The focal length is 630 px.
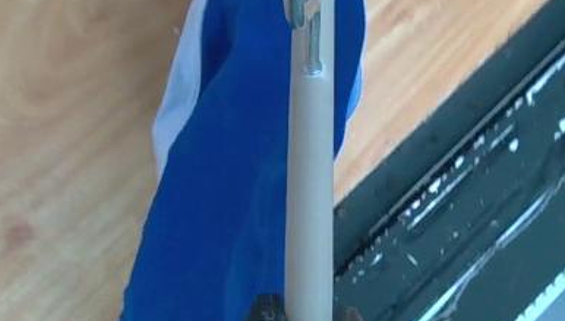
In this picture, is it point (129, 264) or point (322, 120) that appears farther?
point (129, 264)

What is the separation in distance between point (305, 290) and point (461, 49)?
0.32 metres

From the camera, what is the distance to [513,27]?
0.42 metres

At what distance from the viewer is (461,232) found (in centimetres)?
41.6

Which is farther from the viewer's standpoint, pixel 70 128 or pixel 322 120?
pixel 70 128

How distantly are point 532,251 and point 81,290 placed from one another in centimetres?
29.6

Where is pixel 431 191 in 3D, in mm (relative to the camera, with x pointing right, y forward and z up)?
(98, 411, -21)

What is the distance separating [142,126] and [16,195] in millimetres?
77

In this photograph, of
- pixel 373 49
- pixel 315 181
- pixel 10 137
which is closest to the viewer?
pixel 315 181

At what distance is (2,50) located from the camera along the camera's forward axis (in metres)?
0.35

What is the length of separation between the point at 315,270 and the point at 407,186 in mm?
299

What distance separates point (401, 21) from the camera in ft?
1.31

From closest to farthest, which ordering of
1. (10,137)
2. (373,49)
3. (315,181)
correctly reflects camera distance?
(315,181), (10,137), (373,49)

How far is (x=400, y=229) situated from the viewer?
40.7 cm

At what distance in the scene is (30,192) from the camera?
35.3 cm

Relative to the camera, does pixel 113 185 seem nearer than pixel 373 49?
Yes

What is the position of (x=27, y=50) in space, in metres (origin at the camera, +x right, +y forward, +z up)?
(-0.135, 0.350, 0.057)

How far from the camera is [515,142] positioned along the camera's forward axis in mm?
423

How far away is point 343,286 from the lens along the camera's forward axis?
1.306 feet

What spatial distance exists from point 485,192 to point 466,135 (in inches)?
1.59

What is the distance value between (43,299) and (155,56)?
0.15m

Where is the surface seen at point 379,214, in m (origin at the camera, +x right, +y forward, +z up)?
(0.064, 0.408, -0.036)

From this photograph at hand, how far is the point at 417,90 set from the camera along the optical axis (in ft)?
1.33
